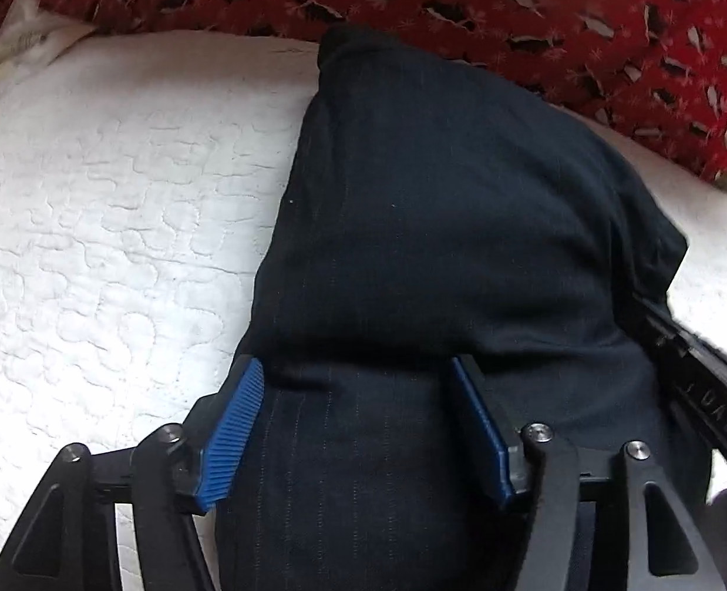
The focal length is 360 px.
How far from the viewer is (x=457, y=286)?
0.12 m

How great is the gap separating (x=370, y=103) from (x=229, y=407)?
128mm

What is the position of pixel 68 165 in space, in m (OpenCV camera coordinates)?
(-0.197, -0.082, 0.168)

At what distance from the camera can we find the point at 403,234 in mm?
117

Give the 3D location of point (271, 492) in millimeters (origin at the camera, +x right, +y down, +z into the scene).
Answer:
(-28, 61, 98)

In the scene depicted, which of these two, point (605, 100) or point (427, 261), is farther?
point (605, 100)

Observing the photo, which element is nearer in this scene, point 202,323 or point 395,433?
point 395,433

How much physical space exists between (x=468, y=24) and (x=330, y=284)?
31.4 centimetres

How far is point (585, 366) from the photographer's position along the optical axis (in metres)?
0.13

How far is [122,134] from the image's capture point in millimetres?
184

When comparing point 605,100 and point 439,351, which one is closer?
point 439,351

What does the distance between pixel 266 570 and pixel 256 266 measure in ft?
0.41

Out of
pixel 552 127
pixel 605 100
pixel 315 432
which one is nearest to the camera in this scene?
pixel 315 432

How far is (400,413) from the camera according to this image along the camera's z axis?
113mm

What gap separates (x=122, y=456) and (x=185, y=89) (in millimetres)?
247

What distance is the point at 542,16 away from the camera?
23.4cm

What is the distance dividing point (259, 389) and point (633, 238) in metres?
0.18

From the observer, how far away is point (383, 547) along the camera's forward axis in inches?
3.50

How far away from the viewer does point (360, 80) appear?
14.5 centimetres

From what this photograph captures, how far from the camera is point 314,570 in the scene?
8.4cm

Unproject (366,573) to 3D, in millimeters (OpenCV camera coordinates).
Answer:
(1, 83, 84)

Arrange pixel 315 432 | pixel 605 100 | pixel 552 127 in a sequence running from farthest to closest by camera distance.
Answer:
pixel 605 100
pixel 552 127
pixel 315 432

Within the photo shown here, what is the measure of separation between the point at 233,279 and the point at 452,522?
0.13 m
